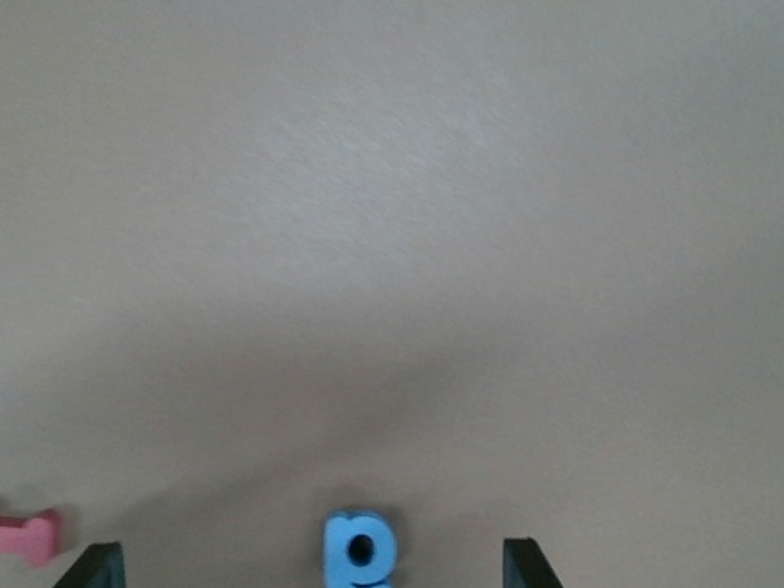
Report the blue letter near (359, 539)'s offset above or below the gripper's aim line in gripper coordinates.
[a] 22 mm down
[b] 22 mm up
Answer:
a
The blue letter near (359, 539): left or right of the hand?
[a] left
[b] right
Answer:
b
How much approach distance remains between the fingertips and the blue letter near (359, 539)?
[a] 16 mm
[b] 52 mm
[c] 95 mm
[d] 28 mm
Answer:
b
